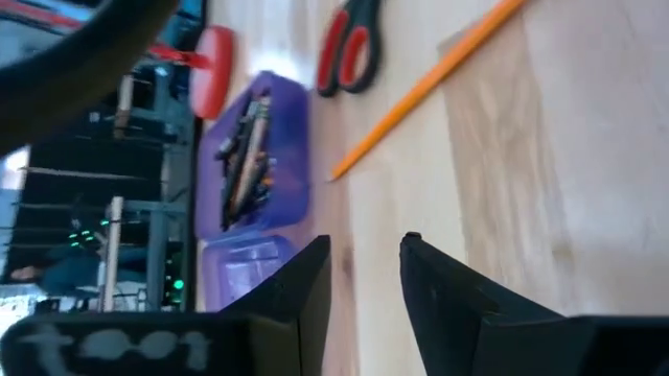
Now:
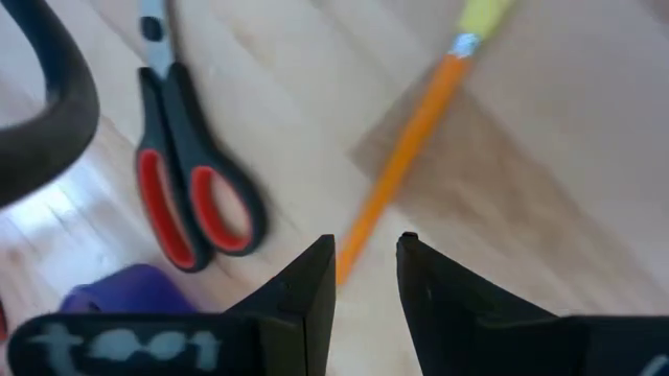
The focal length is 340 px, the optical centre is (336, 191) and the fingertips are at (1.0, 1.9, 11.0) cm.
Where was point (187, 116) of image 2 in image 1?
out of view
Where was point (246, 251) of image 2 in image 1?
[354, 90]
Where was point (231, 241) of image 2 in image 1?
[349, 81]
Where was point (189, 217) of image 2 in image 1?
[338, 60]
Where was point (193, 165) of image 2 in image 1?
[359, 25]
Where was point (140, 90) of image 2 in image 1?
out of view
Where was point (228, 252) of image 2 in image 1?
[345, 88]
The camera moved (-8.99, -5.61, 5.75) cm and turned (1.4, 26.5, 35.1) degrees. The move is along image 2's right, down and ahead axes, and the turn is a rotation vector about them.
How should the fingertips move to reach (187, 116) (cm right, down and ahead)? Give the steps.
Same point in image 1: out of view, so can't triangulate
Estimated depth ≈ 14.7 cm
Right of the camera = (x - centre x) * depth / focal length = (187 - 336) * 14.7 / 340 = -6.4 cm
Down from the camera = (y - centre y) * depth / focal length = (116 - 191) * 14.7 / 340 = -3.2 cm
From the fingertips = (right, down, depth) - fingertips = (-6.4, -3.2, 14.7) - (1.0, 1.9, 11.0) = (-7.4, -5.1, 3.7) cm
Would the fingertips close on that exact spot? no
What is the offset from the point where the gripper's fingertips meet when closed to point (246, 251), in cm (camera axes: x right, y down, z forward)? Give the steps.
Same point in image 1: (354, 90)
Lens distortion: small
Corrected for the turn = (354, 90) rotated by (-1.4, -26.5, -35.1) degrees = (129, 147)
Disparity in x = 129 - 246 = -117 px
Pixels from centre = 129 - 336 = -207 px
Depth = (focal length * move right - pixels from centre * move ahead) / disparity = (340 * (-8.99) - (-207) * 5.75) / (-117) = (-3056.6 - (-1190.25)) / (-117) = -1866.35 / (-117) = 16.0 cm
Right of the camera = (x - centre x) * depth / focal length = (246 - 336) * 16.0 / 340 = -4.2 cm
Down from the camera = (y - centre y) * depth / focal length = (251 - 191) * 16.0 / 340 = 2.8 cm
From the fingertips = (right, down, depth) - fingertips = (-4.2, 2.8, 16.0) - (1.0, 1.9, 11.0) = (-5.2, 0.9, 5.0) cm
Would the fingertips close on that exact spot? no
